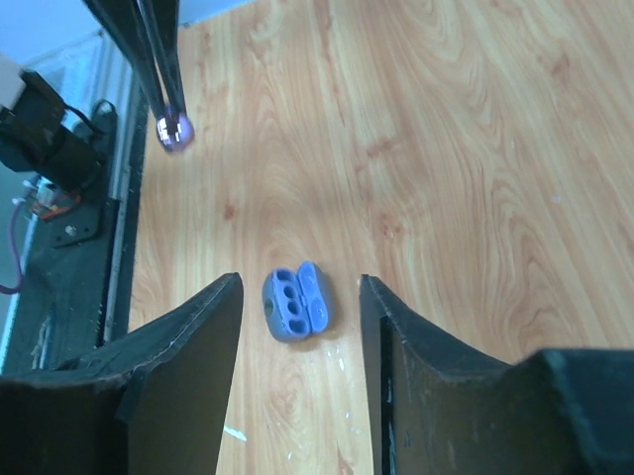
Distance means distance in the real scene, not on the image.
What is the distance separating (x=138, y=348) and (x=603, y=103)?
16.79 inches

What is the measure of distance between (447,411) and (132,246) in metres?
0.478

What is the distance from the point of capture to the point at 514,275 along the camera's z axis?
33.1cm

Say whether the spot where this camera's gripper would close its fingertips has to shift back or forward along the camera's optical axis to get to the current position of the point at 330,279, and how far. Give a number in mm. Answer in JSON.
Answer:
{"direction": "forward", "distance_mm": 230}

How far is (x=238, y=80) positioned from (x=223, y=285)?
0.464 meters

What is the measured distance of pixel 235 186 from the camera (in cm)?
46.0

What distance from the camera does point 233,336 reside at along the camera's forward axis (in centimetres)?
13.2

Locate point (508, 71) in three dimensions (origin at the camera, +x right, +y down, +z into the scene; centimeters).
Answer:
(18.7, -16.2, 41.3)

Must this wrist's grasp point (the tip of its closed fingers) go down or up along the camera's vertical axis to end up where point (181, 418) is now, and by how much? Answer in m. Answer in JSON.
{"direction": "down", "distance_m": 0.019}

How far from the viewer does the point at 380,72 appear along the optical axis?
464 mm

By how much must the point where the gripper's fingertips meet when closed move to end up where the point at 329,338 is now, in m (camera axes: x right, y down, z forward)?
(0.017, 0.067, 0.206)

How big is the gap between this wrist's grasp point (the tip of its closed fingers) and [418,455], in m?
0.089

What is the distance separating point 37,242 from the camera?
51.6 cm

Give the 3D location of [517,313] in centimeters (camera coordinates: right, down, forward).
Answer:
(15.0, 5.7, 31.9)

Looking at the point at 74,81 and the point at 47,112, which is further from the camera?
the point at 74,81

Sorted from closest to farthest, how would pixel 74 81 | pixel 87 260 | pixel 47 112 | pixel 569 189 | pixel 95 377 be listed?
pixel 95 377, pixel 569 189, pixel 47 112, pixel 87 260, pixel 74 81

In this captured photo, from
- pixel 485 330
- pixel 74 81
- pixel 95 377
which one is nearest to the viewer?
pixel 95 377

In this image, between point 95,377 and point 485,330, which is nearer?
point 95,377

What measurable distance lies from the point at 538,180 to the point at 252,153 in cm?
28.7

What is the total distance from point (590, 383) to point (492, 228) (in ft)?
1.129

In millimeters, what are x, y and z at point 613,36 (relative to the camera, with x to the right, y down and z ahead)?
(276, -188, 393)

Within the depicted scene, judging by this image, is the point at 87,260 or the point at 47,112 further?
the point at 87,260

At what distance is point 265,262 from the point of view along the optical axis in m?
0.407

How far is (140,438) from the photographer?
0.217 feet

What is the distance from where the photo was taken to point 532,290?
0.322m

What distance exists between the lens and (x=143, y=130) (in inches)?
21.87

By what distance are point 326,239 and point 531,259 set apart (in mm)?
172
